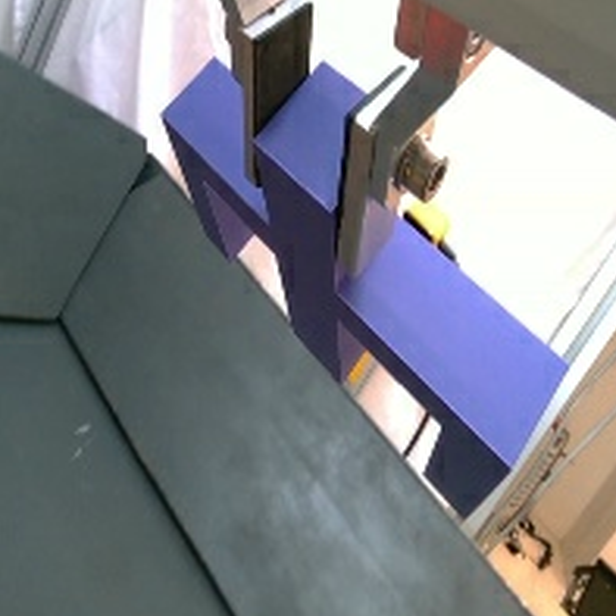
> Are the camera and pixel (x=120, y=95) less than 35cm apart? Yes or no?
No
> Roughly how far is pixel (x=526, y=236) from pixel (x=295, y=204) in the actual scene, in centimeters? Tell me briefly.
Estimated: 52.0cm.
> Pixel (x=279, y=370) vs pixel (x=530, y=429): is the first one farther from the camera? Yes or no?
Yes
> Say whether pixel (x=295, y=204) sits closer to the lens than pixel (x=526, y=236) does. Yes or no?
Yes
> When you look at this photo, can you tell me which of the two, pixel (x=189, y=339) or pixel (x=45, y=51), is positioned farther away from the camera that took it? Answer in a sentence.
Pixel (x=45, y=51) is deeper.
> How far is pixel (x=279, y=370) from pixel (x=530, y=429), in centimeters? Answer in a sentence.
My estimate is 40.8cm.
